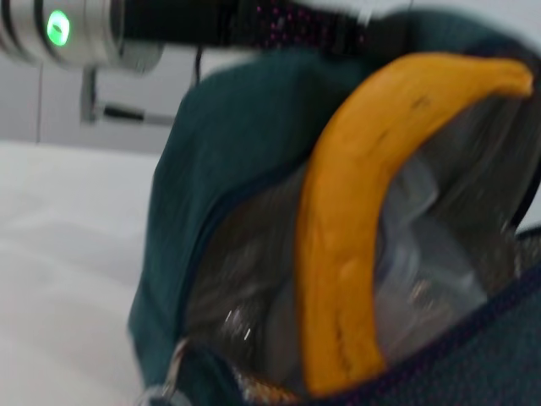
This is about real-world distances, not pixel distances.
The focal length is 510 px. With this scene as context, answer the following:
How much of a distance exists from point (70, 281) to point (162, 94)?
0.848m

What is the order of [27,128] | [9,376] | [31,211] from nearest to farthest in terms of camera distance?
1. [9,376]
2. [31,211]
3. [27,128]

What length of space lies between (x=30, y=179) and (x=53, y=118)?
63.3 cm

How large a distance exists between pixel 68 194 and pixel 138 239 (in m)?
0.119

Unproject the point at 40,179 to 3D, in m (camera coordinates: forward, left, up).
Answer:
(0.582, 0.265, 0.028)

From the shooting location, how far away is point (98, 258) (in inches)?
17.80

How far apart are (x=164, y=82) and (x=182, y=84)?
0.040 metres

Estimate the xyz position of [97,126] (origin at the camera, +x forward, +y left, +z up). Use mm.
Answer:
(1180, 409, 179)

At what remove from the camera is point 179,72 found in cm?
117.9

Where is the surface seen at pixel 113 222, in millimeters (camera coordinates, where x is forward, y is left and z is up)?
(527, 167, -18)

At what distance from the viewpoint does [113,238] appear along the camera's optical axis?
49.2 centimetres

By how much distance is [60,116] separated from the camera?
114.9 centimetres

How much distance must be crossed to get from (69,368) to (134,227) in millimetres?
221

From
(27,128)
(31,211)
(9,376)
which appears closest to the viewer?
(9,376)

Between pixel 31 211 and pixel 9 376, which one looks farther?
pixel 31 211

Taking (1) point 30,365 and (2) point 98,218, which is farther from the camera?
(2) point 98,218

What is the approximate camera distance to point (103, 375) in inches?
12.64

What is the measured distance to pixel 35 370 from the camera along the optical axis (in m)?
0.312

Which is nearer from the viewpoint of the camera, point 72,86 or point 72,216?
point 72,216

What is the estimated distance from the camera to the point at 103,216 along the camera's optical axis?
0.534 meters

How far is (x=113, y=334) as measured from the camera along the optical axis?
36.0 centimetres

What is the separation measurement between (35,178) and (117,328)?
293mm

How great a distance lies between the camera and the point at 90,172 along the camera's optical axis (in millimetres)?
642
